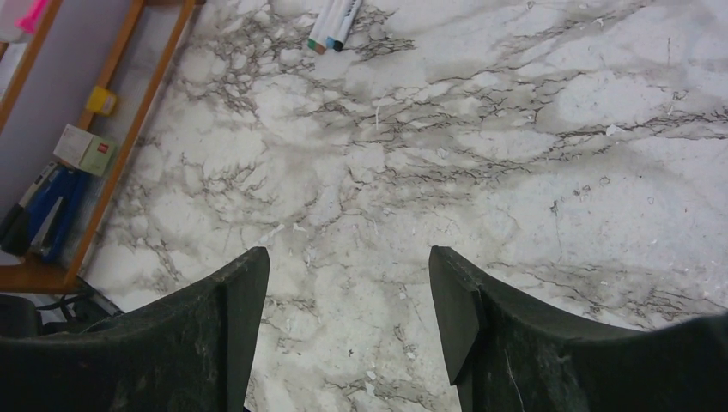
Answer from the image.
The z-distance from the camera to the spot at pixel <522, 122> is 28.9 cm.
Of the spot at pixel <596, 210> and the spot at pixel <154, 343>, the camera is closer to the spot at pixel <154, 343>.
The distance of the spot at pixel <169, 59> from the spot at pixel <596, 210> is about 59.5 cm.
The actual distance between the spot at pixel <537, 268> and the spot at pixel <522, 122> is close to 11.3 cm.
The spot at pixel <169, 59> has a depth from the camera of 55.9 cm.
